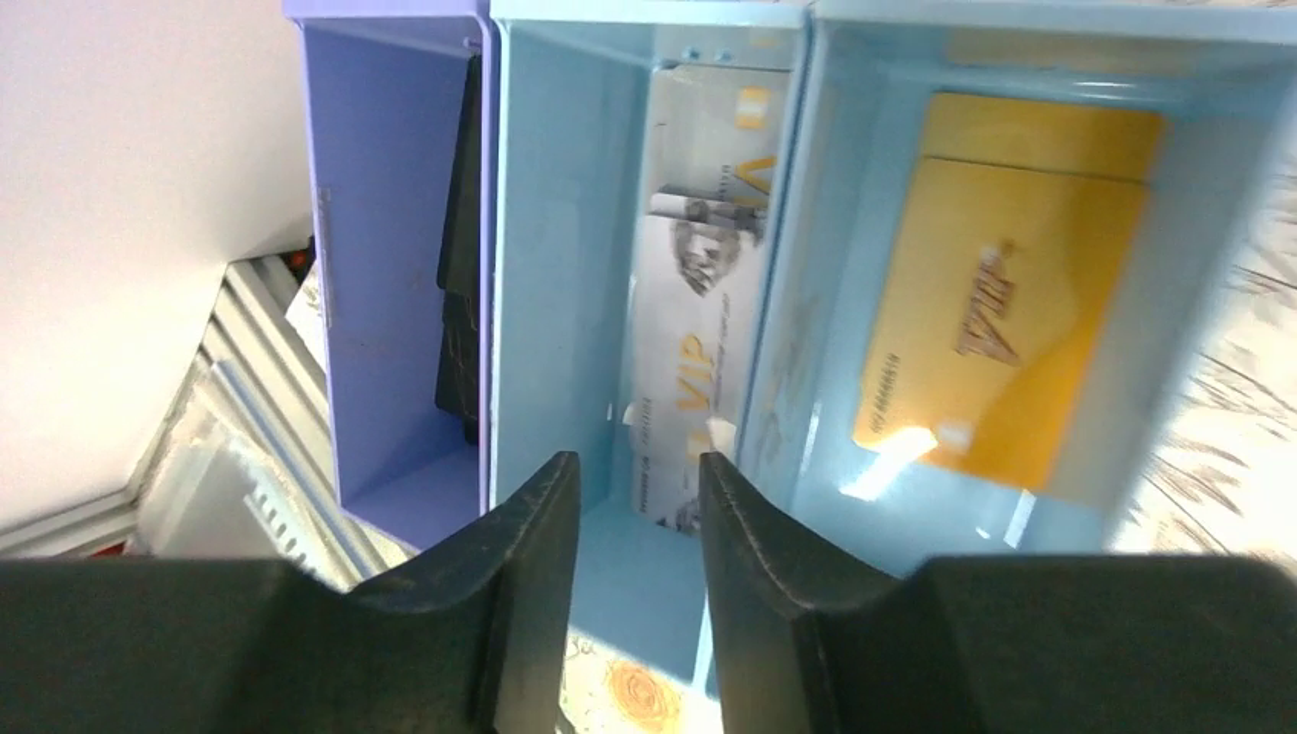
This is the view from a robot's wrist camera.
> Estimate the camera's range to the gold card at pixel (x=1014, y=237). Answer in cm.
Its depth is about 17 cm.
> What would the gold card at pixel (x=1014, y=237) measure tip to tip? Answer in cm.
It comes to about 8 cm.
